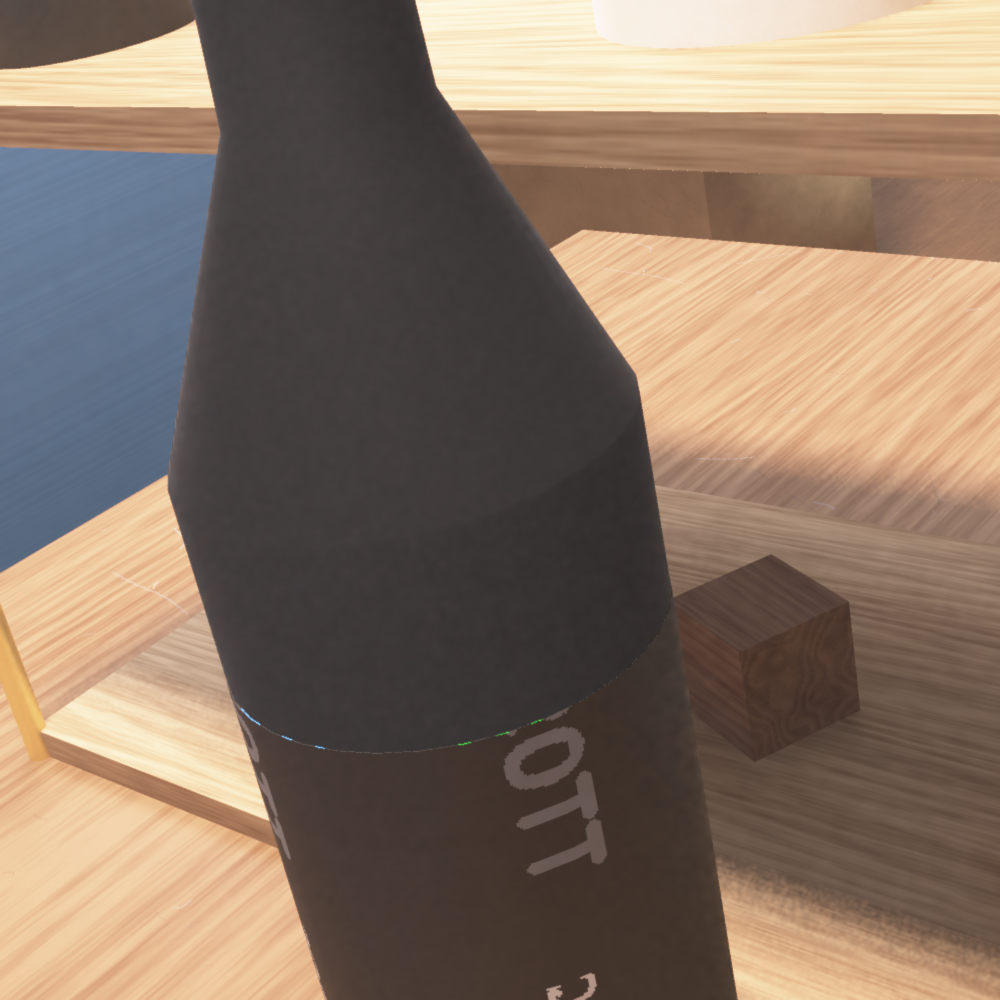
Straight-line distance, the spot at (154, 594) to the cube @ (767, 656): 0.277 meters.
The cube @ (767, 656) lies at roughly 0.445 meters from the camera.
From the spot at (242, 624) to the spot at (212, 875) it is 0.246 meters.
